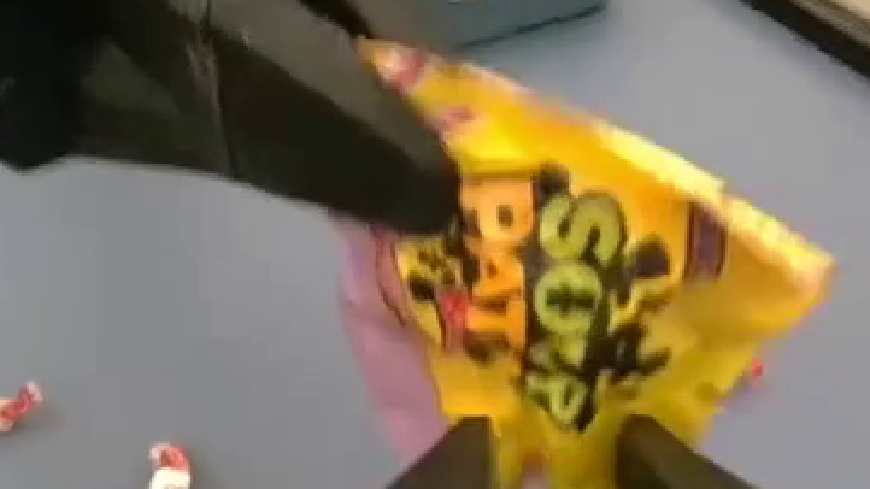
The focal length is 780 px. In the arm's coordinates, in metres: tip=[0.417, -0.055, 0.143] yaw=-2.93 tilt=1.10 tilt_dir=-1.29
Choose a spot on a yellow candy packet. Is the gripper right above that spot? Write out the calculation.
Yellow candy packet: pixel (574, 316)
Spot straight below the gripper: (562, 443)
Offset right in the picture ≈ 0.002 m
Offset up in the picture ≈ 0.006 m
Picture right, in the arm's axes = (cos(yaw), sin(yaw)) = (cos(-2.93), sin(-2.93)) = (-0.978, -0.210)
Picture up, in the arm's axes = (-sin(yaw), cos(yaw)) = (0.210, -0.978)
Move = offset right × picture right + offset up × picture up = 0.002 × (-0.978, -0.210) + 0.006 × (0.210, -0.978) = (-0.001, -0.006) m
New position = tip + move = (0.417, -0.055) + (-0.001, -0.006) = (0.416, -0.061) m
Distance to move = √((-0.001)² + (-0.006)²) = 0.006 m
Lined up (within 0.02 m)? 0.006 < 0.02, so yes
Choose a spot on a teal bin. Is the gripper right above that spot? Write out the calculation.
Teal bin: pixel (521, 6)
Spot straight below the gripper: (562, 443)
Offset right in the picture ≈ -0.007 m
Offset up in the picture ≈ 0.362 m
Picture right, in the arm's axes = (cos(yaw), sin(yaw)) = (cos(-2.93), sin(-2.93)) = (-0.978, -0.210)
Picture up, in the arm's axes = (-sin(yaw), cos(yaw)) = (0.210, -0.978)
Move = offset right × picture right + offset up × picture up = -0.007 × (-0.978, -0.210) + 0.362 × (0.210, -0.978) = (0.083, -0.353) m
New position = tip + move = (0.417, -0.055) + (0.083, -0.353) = (0.500, -0.408) m
Distance to move = √(0.083² + (-0.353)²) = 0.363 m
Lined up (within 0.02 m)? 0.363 ≥ 0.02, so no
